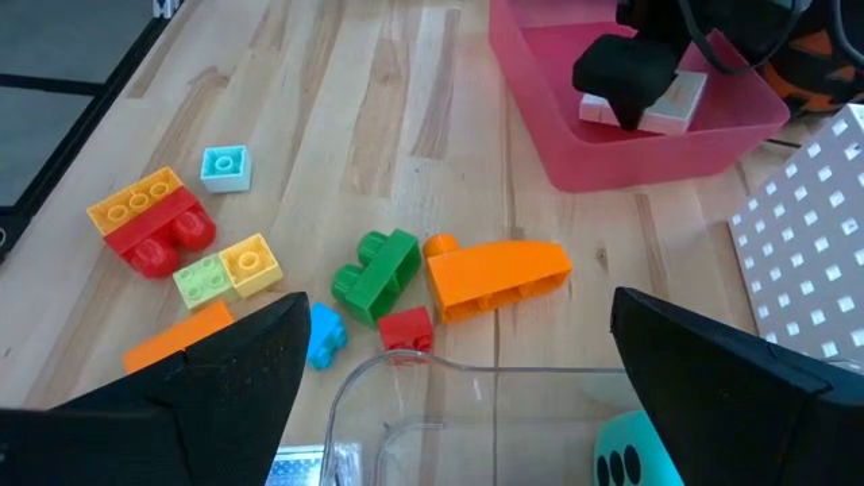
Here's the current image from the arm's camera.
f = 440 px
**Should a centred tool travel away from or towards the left side of the frame to grab the pink plastic tray at (598, 157)?**
Away from

**Of the two sideways gaps around the pink plastic tray at (598, 157), is the gap to the left border the smaller one?**
No

